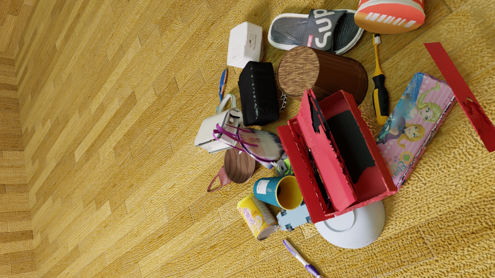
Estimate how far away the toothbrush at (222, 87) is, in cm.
106.1
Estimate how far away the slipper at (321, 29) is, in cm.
83.4
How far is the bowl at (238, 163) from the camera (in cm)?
97.1
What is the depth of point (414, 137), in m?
0.636
